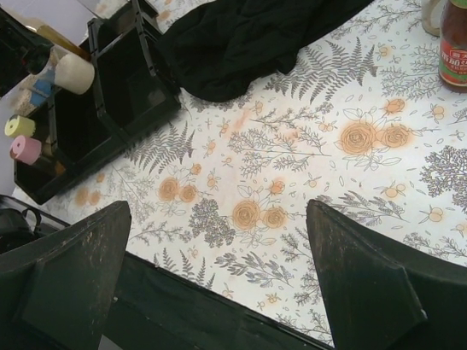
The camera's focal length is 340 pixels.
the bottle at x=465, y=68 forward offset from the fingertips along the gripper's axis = 8 inches.
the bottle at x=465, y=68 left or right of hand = Right.
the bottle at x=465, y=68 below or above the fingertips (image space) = Above.
